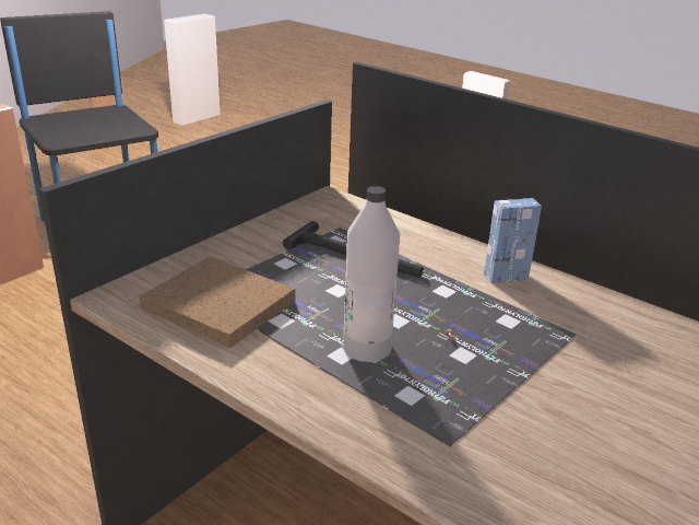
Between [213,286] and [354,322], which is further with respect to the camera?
[213,286]

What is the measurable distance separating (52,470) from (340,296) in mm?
1040

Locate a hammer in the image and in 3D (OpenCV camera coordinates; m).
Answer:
[338,246], at (-0.025, -0.035, 1.614)

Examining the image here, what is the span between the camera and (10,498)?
1893 mm

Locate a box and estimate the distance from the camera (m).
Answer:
(217, 301), 1.385 m

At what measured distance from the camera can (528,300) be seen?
1.49m

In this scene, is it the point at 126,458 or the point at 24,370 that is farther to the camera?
the point at 24,370

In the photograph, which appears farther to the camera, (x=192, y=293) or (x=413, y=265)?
(x=413, y=265)

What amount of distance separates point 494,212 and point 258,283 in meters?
0.50

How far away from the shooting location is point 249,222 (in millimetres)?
1751

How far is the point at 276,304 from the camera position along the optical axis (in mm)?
1394

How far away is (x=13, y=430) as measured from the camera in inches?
82.95

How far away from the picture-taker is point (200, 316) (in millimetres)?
1338

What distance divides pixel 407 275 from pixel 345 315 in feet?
1.05

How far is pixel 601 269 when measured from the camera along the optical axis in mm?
1663

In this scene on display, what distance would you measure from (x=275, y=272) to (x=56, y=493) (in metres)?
0.90

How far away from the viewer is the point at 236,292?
55.66 inches

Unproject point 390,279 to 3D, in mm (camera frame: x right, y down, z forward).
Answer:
(69, 28, 1215)

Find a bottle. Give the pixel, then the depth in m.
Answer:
[370, 280], 1.202 m

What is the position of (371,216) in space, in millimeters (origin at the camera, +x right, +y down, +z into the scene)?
(36, -75, 1169)
